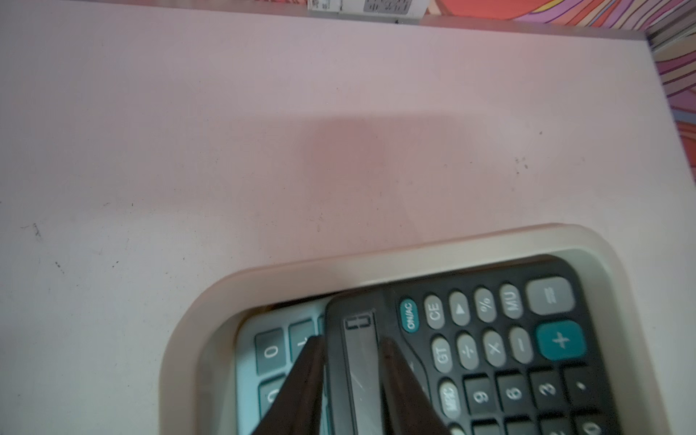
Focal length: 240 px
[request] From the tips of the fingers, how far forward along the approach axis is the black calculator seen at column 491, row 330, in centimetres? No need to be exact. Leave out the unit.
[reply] 3
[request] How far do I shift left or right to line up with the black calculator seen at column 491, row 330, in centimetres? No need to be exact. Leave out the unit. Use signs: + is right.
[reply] 8
